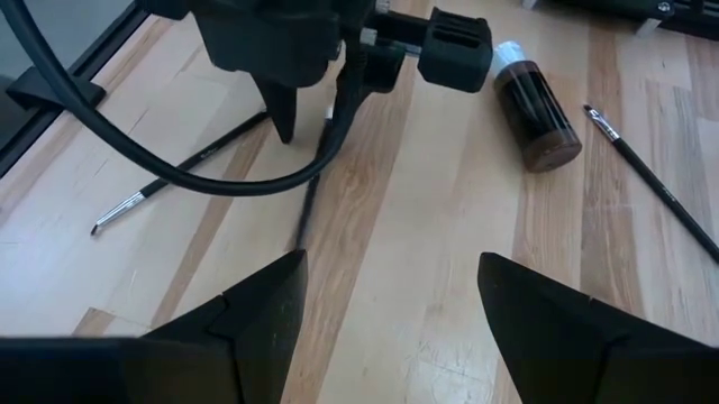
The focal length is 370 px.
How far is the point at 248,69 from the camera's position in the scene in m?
0.142

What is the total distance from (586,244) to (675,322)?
0.063 m

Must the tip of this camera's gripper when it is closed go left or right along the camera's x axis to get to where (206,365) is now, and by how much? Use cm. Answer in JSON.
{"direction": "left", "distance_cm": 3.2}

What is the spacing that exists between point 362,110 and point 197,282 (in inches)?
6.34

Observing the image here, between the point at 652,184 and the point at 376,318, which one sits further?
the point at 652,184

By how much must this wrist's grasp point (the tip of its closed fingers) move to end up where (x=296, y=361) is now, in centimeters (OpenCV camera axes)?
(-4.4, 6.6, 8.4)

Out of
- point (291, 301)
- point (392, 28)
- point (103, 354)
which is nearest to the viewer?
point (103, 354)

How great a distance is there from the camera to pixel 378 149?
10.11 inches

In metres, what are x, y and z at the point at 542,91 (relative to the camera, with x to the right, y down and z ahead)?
(0.125, -0.077, 0.249)

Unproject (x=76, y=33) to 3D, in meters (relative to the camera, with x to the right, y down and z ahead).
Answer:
(-0.224, -0.135, 0.287)

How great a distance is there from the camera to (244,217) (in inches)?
8.96

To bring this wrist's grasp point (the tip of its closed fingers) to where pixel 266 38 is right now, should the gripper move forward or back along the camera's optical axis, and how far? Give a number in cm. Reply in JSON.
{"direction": "forward", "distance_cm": 1.8}

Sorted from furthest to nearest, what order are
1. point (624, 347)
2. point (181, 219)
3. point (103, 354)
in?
point (181, 219)
point (624, 347)
point (103, 354)

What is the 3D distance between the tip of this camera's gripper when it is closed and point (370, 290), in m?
0.108

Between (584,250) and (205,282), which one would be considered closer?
(205,282)

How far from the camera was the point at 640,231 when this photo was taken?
0.241 metres

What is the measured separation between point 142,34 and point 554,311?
345 millimetres

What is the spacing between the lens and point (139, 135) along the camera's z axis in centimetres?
24.9

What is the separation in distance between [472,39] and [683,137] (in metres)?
0.222

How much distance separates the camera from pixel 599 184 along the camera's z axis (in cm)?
25.6

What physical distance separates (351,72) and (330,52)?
6.1 centimetres

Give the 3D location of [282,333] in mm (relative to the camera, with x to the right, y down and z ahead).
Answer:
(-18, 30, 83)

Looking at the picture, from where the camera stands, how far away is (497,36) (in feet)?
1.046

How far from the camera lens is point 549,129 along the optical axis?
0.773 feet

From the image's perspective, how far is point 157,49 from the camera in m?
0.285

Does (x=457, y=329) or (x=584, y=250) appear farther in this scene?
(x=584, y=250)

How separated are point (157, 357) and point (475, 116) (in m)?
0.273
